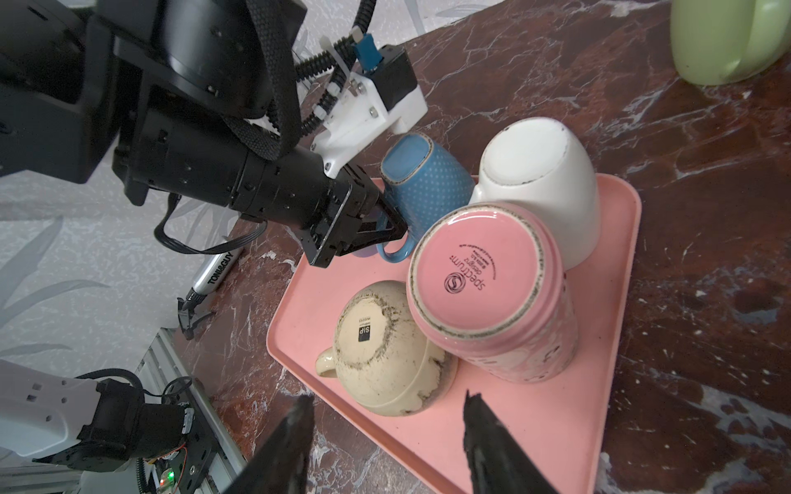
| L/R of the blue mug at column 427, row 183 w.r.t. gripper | Right |
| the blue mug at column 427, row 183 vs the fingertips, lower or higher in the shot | Higher |
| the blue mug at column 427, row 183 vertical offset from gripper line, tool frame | Up: 28 mm |
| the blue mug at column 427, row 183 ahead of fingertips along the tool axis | 170 mm |
